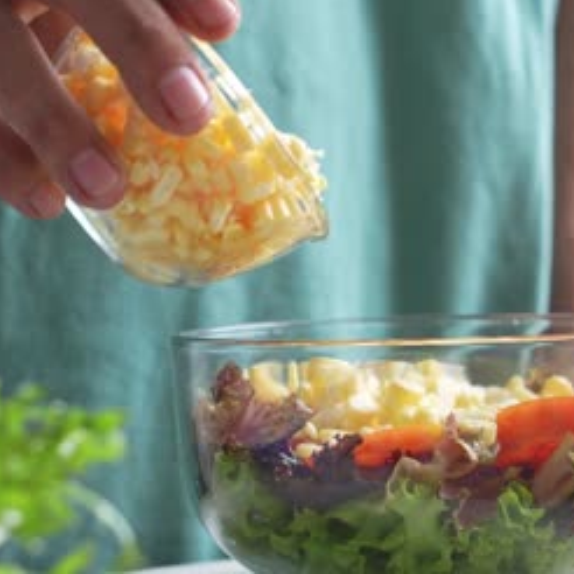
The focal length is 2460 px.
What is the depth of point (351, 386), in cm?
77.8
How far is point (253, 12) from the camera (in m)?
1.135
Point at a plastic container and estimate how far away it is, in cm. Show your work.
Location: (194, 178)
Edges: (57, 66), (297, 246)
Apparent span = sqrt((297 - 57)**2 + (246 - 66)**2) = 300 px
True span ~ 9.8 cm
Depth = focal length * true span / apparent span = 2460 * 9.8 / 300 = 80.4 cm
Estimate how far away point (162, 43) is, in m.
0.772
